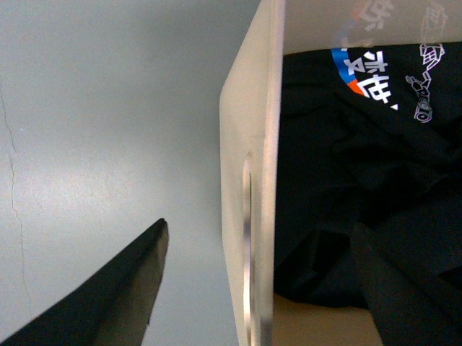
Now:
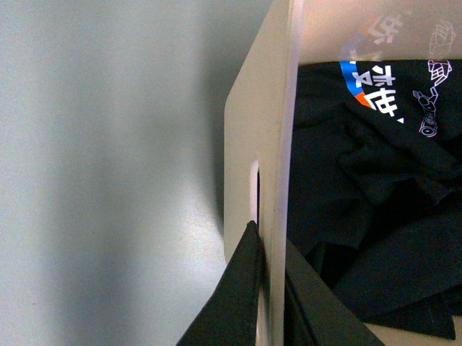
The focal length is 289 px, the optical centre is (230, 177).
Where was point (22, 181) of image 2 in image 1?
out of view
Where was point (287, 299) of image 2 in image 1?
on the gripper
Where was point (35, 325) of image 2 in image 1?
out of view
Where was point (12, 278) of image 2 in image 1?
out of view
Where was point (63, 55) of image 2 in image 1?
out of view
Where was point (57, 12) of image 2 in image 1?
out of view
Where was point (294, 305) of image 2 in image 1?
on the gripper
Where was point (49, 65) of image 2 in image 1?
out of view
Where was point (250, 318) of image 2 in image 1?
on the gripper
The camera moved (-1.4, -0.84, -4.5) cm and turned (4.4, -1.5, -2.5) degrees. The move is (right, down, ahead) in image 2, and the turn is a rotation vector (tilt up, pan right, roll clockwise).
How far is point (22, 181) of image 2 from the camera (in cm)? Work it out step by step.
Match in image 1: out of view, so can't triangulate
Estimated depth ~ 31.8 cm
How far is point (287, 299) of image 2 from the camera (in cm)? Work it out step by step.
Match in image 1: it moves with the camera, so can't triangulate
Estimated depth ~ 7.0 cm
